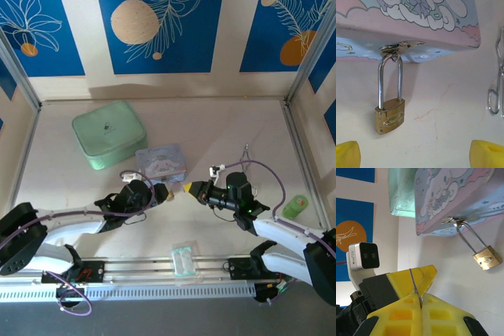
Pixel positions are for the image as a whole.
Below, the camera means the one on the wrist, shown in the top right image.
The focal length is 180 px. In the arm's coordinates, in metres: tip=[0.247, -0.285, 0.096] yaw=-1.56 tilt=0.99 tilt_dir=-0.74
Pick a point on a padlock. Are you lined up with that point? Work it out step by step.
Padlock: pixel (389, 116)
Where the gripper would land, going straight down: (345, 140)
Error right in the image ≈ 0.030 m
Error up in the image ≈ 0.019 m
Image right, in the arm's axes = (cos(yaw), sin(yaw)) = (cos(-1.56), sin(-1.56)) = (0.011, -1.000)
Image up, in the arm's axes = (-sin(yaw), cos(yaw)) = (1.000, 0.011)
Move = error right · image right + error up · image up = 0.030 · (0.011, -1.000) + 0.019 · (1.000, 0.011) = (0.019, -0.030) m
Target = tip + move = (0.247, -0.285) + (0.019, -0.030) = (0.266, -0.315) m
Length of the move = √(0.019² + (-0.030)²) = 0.036 m
Lined up (within 0.02 m)? 0.036 ≥ 0.02, so no
